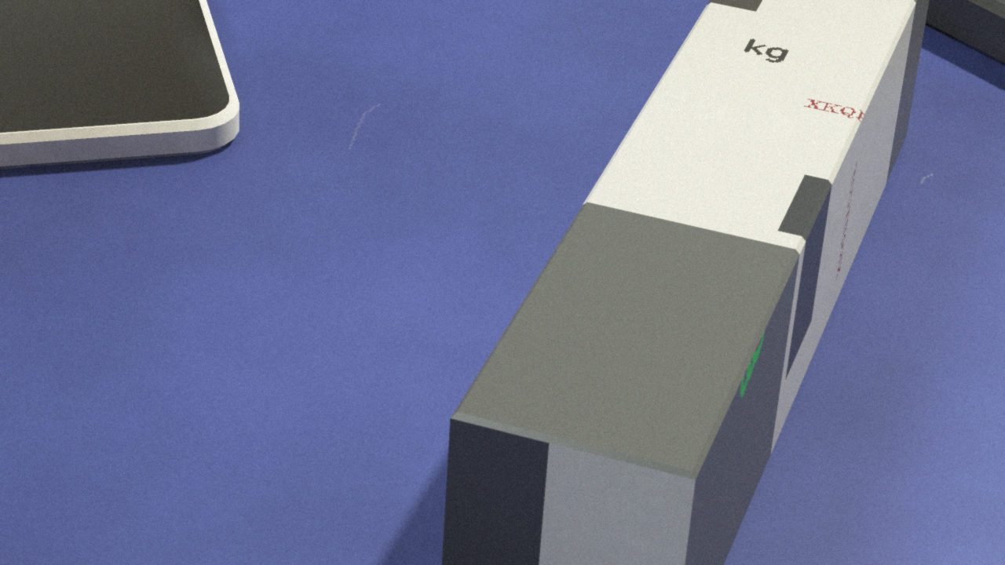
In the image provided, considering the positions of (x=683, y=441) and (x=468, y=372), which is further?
(x=468, y=372)

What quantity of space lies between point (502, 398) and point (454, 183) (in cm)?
13.9

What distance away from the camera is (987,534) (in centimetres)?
42.1

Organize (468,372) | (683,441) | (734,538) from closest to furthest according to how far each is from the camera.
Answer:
(683,441)
(734,538)
(468,372)

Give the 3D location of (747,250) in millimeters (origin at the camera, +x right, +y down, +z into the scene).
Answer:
(40, -5, 410)

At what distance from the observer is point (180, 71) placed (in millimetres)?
520

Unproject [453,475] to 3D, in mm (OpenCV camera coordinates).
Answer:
(-7, 29, 374)

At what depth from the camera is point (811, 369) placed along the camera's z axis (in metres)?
0.46

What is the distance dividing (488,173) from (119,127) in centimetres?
7.4

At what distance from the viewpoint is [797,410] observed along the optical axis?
447 mm

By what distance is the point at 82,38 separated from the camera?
530 millimetres

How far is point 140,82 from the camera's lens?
516mm

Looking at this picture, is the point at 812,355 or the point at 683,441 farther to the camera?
the point at 812,355

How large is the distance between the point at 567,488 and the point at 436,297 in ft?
0.36

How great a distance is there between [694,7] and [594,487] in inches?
9.13

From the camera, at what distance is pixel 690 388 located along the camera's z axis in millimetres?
377

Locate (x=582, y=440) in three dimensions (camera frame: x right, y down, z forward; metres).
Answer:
(0.012, 0.023, 0.365)

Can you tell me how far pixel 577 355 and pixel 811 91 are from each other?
98 mm

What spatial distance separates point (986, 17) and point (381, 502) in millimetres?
212

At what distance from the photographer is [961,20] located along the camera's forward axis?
0.56 m

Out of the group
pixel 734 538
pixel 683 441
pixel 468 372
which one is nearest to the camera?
pixel 683 441

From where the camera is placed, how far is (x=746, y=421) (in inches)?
15.59

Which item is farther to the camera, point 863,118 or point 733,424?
point 863,118
